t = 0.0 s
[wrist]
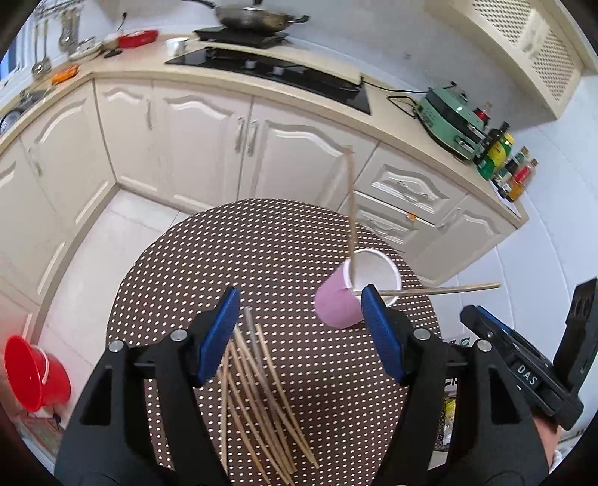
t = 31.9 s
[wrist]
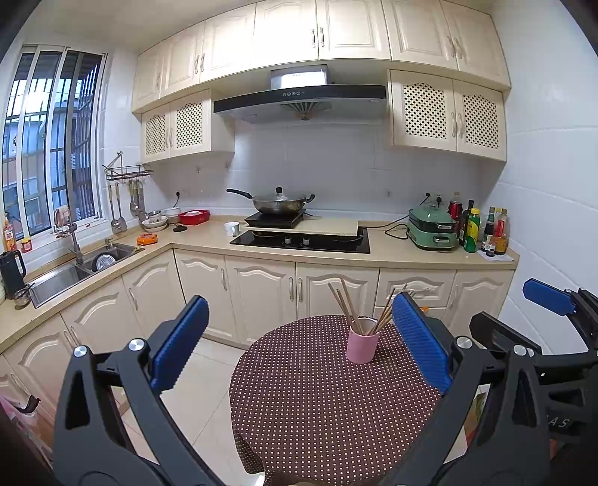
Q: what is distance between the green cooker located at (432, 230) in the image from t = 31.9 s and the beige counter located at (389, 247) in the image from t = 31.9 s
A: ~24.2cm
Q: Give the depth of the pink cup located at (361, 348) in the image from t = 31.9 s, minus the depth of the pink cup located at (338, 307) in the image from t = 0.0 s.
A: 23.9cm
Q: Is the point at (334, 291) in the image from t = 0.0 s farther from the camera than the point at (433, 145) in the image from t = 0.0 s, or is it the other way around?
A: the point at (433, 145) in the image from t = 0.0 s
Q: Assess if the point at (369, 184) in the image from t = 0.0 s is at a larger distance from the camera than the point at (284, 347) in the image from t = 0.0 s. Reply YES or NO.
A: YES
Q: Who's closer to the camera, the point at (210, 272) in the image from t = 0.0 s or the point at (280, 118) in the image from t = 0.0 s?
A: the point at (210, 272) in the image from t = 0.0 s
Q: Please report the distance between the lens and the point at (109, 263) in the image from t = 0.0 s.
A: ~83.4cm
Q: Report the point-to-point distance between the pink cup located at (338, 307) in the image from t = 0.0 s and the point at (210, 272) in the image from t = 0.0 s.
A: ~18.4cm
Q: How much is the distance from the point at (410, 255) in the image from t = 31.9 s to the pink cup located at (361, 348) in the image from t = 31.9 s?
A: ~64.6cm
